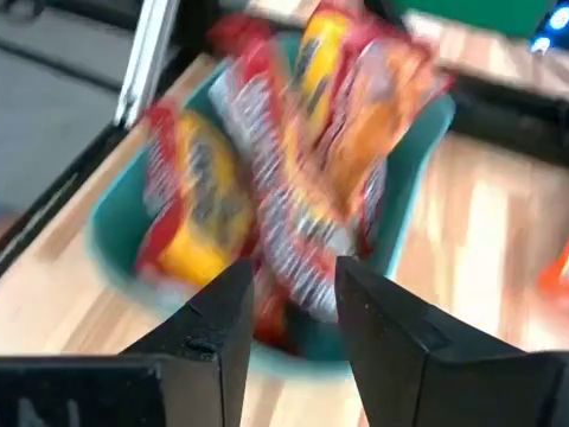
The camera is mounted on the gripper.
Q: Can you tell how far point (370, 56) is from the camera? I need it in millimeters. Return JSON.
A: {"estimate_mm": 205}
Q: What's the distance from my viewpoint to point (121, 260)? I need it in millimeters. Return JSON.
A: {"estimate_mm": 171}
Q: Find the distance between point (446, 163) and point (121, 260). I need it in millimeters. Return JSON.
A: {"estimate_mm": 260}
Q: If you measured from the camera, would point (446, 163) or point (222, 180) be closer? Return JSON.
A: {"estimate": "point (222, 180)"}
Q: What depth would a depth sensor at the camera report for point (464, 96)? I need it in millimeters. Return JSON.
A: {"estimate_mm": 340}
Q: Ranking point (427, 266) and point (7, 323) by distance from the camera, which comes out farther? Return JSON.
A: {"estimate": "point (427, 266)"}
